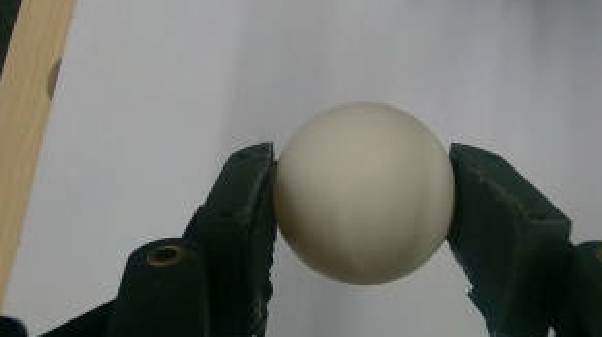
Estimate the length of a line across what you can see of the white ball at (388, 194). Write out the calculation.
Physical span ≈ 3.4 cm
Edges: (274, 194), (454, 194)
Span in the image = 454 − 274 = 180 px
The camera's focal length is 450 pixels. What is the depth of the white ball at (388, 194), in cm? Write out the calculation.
Depth = focal length × physical span / span in the image = 450 × 3.4 / 180 = 8.5 cm
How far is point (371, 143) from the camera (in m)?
0.08
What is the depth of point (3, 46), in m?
1.36
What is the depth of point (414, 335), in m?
0.27
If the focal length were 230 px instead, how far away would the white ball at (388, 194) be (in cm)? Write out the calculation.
Depth = focal length × physical span / span in the image = 230 × 3.4 / 180 = 4.3 cm
